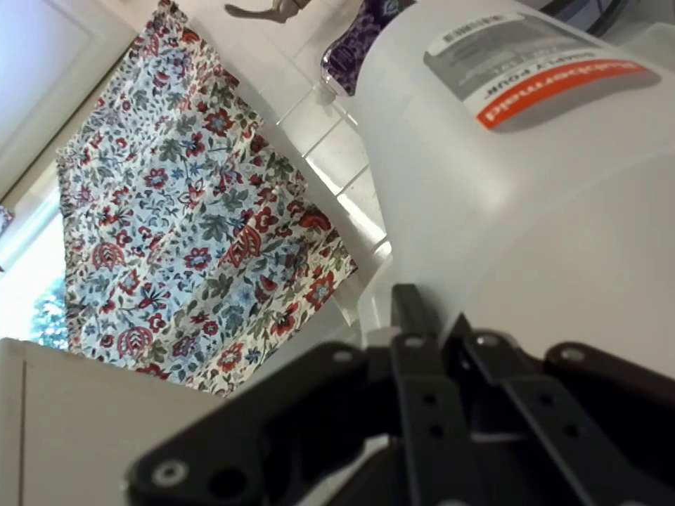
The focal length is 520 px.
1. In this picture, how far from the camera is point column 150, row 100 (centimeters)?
~105.7 cm.
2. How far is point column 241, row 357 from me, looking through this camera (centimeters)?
~58.7 cm.
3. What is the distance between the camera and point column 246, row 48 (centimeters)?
~105.5 cm.
